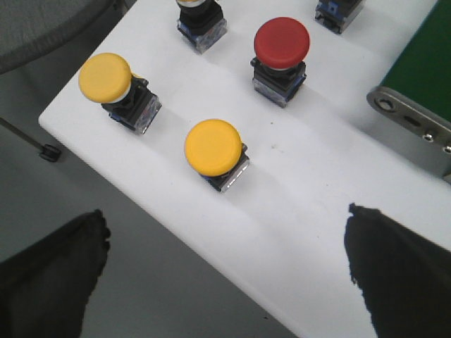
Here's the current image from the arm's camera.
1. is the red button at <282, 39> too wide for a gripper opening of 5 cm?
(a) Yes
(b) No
b
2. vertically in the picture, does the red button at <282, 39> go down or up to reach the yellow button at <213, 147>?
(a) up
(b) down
b
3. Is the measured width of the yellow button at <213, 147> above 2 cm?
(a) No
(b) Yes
b
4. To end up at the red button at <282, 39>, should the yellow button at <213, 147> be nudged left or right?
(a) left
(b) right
b
